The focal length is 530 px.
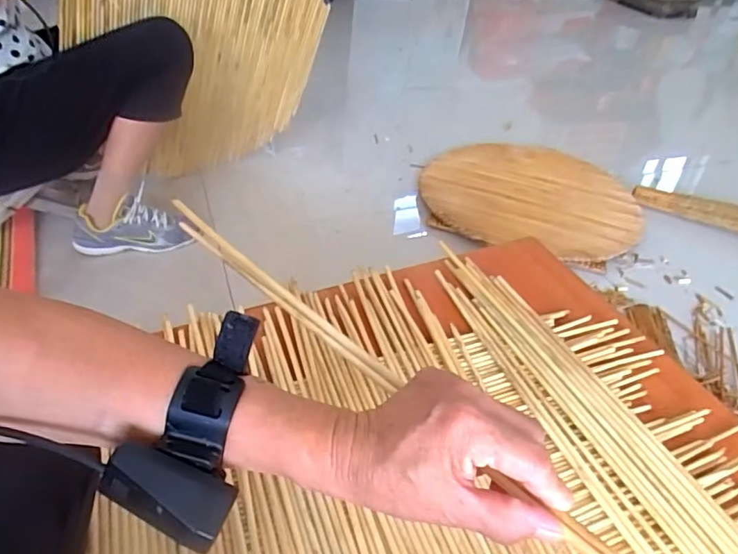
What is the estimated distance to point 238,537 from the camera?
1.563 ft

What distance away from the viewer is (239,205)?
146.2cm

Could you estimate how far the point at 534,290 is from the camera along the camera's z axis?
2.787 feet

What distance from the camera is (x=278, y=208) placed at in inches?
57.81

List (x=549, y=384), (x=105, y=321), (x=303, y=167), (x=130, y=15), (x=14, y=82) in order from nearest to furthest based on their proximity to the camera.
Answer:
(x=105, y=321), (x=549, y=384), (x=14, y=82), (x=130, y=15), (x=303, y=167)

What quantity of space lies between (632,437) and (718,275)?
0.883 meters

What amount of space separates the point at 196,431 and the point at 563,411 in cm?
45.1

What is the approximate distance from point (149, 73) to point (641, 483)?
1.043 metres

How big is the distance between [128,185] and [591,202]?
1.149 meters

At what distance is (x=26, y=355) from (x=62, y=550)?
7.17 inches

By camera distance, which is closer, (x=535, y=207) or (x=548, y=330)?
(x=548, y=330)

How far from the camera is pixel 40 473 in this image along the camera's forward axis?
1.243 ft

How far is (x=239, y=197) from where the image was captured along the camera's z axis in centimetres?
146.3

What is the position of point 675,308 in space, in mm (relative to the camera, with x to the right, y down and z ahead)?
(676, 70, 1157)

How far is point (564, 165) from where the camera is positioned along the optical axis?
5.255 feet

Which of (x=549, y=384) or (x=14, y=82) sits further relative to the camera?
(x=14, y=82)

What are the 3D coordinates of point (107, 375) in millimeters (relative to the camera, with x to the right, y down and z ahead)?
(-151, 57, 310)

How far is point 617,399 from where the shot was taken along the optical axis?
0.629 m

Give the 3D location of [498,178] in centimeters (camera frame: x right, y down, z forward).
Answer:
(36.6, -27.5, 149.7)

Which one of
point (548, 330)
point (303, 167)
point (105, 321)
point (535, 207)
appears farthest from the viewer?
point (303, 167)

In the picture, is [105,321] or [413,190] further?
[413,190]

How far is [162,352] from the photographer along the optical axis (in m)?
0.328

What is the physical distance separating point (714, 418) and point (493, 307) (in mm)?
291
